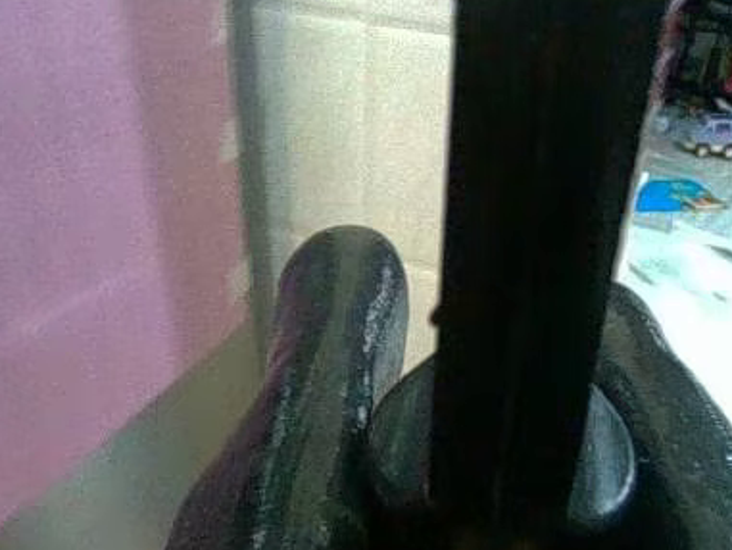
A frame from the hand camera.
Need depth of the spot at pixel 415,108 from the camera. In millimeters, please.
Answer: Maybe 694 millimeters.
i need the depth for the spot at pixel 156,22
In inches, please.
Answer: The spot at pixel 156,22 sits about 22.4 inches away.
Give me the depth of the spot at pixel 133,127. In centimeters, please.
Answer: 56.7 centimeters, roughly.
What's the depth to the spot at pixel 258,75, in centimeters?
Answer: The depth is 76.2 centimeters.
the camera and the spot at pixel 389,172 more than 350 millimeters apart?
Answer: yes
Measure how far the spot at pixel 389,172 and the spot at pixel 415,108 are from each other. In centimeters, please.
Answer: About 7.2 centimeters apart.
